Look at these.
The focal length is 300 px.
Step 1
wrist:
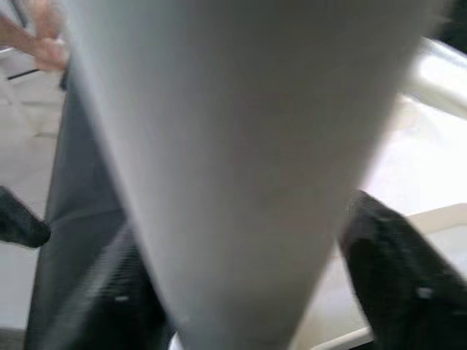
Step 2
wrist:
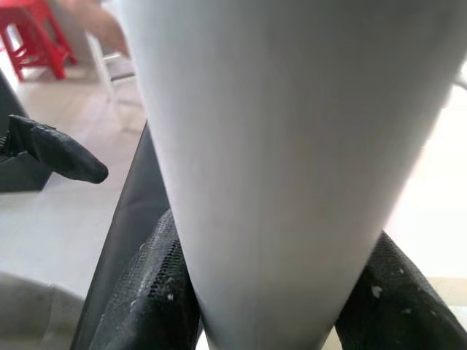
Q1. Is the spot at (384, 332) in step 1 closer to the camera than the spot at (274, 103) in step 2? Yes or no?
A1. No.

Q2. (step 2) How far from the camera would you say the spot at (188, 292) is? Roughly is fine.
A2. Around 6 centimeters.

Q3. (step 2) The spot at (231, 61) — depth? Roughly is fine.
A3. Around 4 centimeters.

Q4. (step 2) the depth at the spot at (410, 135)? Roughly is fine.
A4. Around 5 centimeters.

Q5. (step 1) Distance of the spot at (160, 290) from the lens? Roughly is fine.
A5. Around 6 centimeters.

